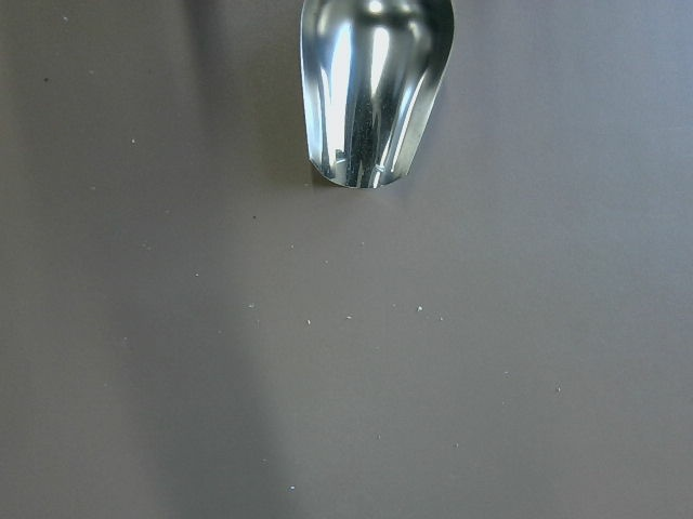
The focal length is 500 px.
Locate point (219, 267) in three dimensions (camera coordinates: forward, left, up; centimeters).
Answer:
(35.1, 9.0, -0.7)

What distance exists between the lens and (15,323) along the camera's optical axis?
345 millimetres

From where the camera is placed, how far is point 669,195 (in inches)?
14.41

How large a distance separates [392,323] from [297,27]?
0.714ft

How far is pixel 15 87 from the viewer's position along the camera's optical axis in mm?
337

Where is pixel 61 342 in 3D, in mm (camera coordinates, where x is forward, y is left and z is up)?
(348, 199, -59)

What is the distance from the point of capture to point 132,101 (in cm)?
34.2

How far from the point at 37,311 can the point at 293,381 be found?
7.23 inches

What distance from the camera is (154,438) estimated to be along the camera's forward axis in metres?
0.355

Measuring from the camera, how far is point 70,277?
34.6 centimetres

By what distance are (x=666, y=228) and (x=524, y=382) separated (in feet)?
0.505

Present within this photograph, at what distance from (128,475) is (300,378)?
14.0cm

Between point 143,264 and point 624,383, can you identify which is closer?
point 143,264

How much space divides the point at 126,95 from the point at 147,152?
0.135 ft

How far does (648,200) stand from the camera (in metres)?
0.365

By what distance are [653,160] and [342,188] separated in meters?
0.227

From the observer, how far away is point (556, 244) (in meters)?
0.363

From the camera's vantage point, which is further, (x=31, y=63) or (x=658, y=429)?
(x=658, y=429)

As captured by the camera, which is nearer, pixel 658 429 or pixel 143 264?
pixel 143 264

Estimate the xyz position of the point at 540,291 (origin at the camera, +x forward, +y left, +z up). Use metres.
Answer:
(0.365, -0.141, -0.024)

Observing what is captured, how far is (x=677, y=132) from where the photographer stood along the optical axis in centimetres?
36.3
